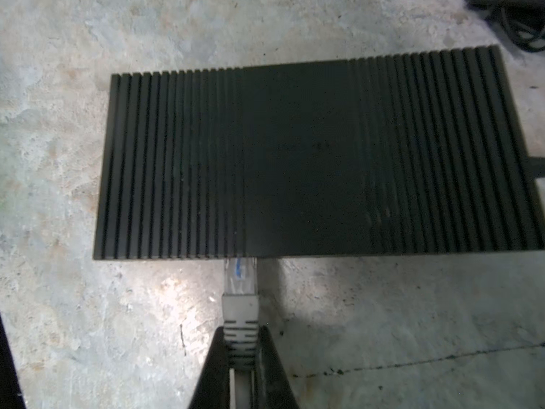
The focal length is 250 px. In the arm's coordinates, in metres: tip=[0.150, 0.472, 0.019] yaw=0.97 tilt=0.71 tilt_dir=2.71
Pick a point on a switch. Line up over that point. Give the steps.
Switch: at (317, 157)
Going straight down, the gripper lands at: (241, 331)
Offset right in the image: about 0.031 m
Offset up in the image: about 0.061 m
Image right, in the arm's axes = (cos(yaw), sin(yaw)) = (cos(0.97), sin(0.97)) = (0.565, 0.825)
Image up, in the arm's axes = (-sin(yaw), cos(yaw)) = (-0.825, 0.565)
Move = offset right * image right + offset up * image up = 0.031 * (0.565, 0.825) + 0.061 * (-0.825, 0.565) = (-0.033, 0.060) m
New position = tip + move = (0.150, 0.472) + (-0.033, 0.060) = (0.117, 0.532) m
Length of the move = sqrt((-0.033)^2 + 0.060^2) = 0.068 m
Lined up before moving (within 0.02 m)? 0.068 >= 0.02, so no
